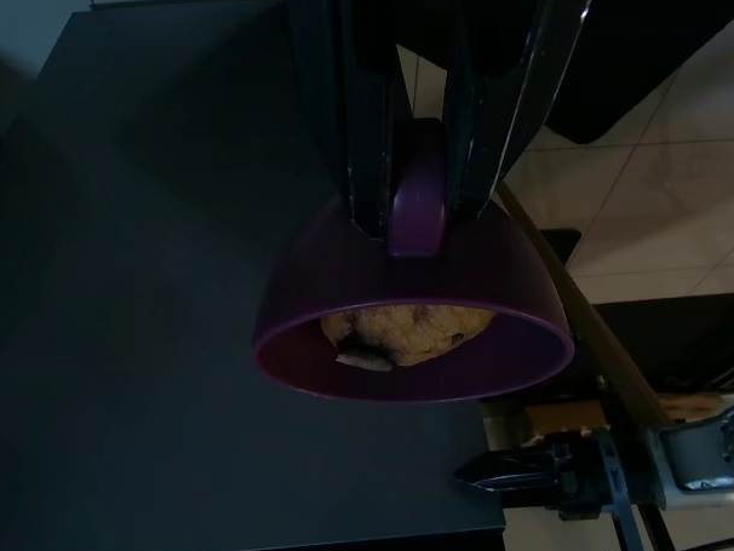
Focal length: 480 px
range to the food near [405, 332]: 153 millimetres
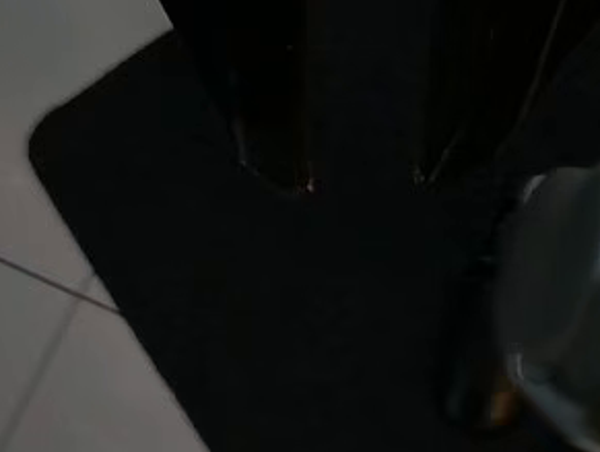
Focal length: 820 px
range to the black mat near [314, 448]: 643 millimetres
